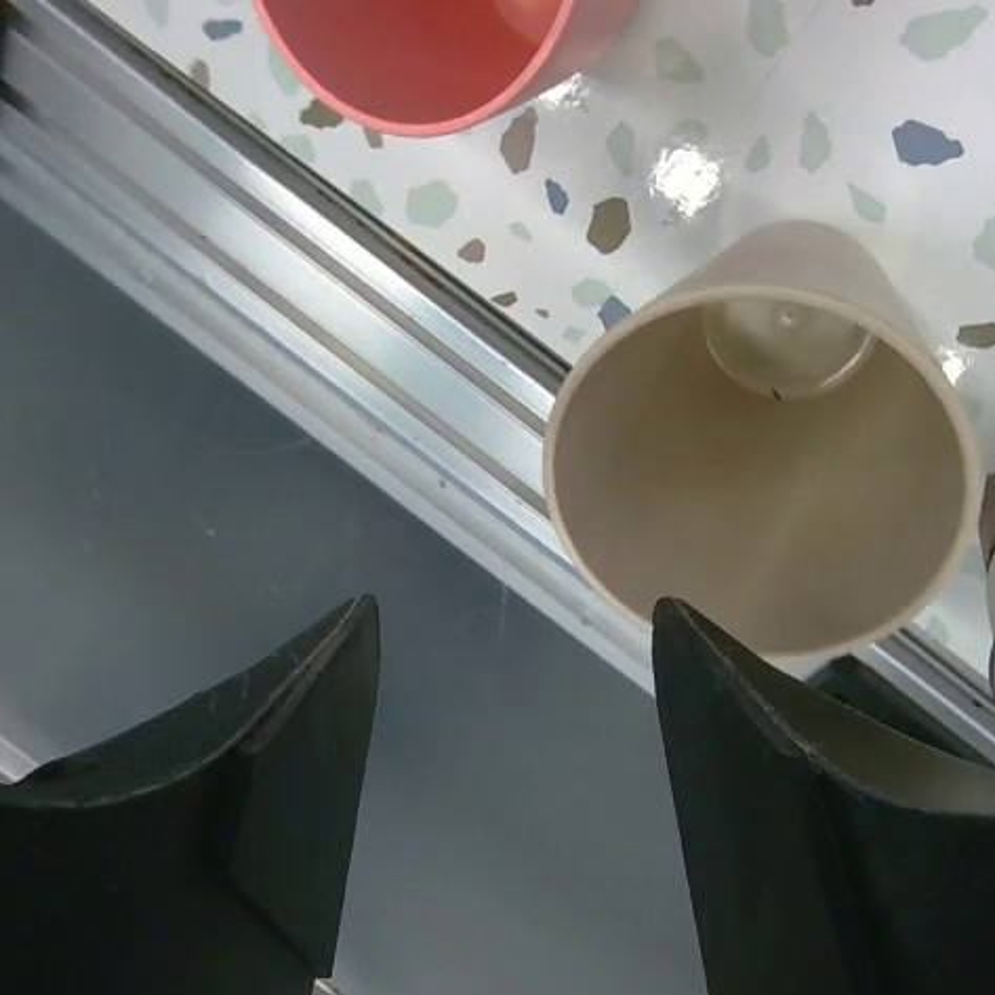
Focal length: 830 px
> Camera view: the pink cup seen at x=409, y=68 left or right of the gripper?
Left
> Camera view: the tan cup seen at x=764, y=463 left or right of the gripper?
Right
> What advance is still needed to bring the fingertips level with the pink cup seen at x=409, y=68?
12.4 centimeters
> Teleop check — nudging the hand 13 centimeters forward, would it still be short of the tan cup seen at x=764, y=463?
No
